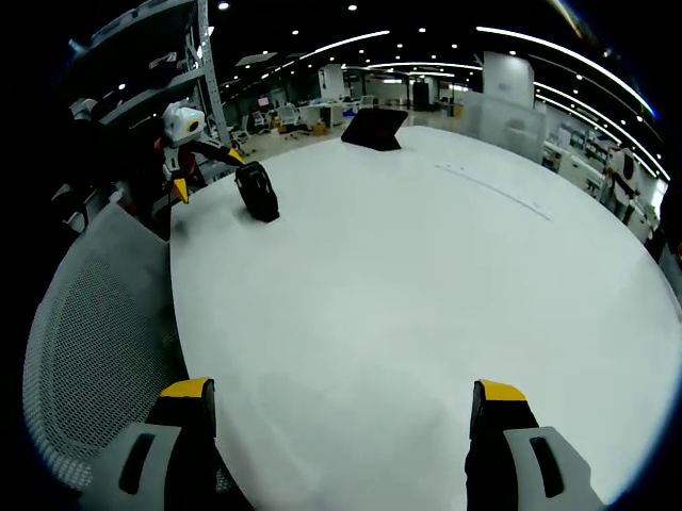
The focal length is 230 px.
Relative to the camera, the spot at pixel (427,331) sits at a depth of 0.182 meters.
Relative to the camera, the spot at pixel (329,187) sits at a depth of 0.391 meters.
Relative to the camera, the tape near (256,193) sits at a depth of 0.315 meters.
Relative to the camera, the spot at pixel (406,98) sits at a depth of 4.376 meters.
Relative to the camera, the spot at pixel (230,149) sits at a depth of 0.365 meters.
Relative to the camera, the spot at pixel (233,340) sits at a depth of 0.192 meters.
